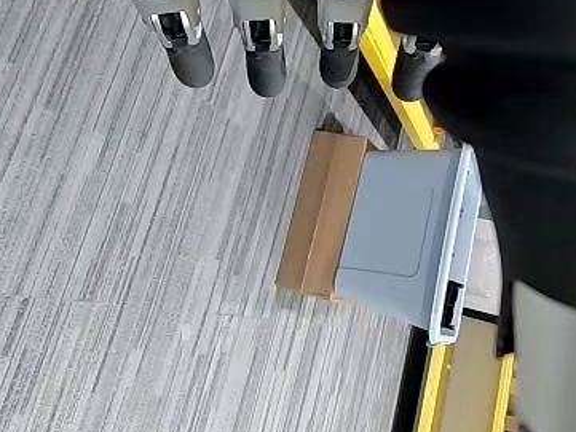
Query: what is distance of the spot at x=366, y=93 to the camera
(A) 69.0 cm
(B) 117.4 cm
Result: B
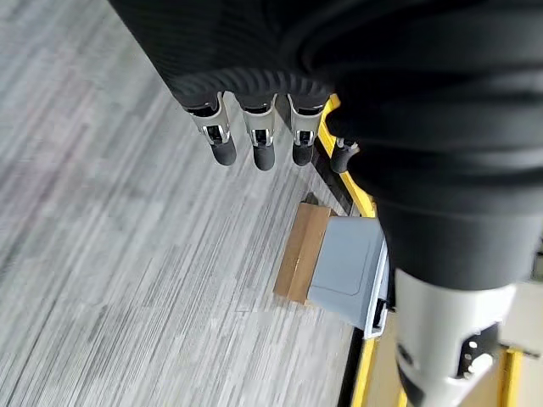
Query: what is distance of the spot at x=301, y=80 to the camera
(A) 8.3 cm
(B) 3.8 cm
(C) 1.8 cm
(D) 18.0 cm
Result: A
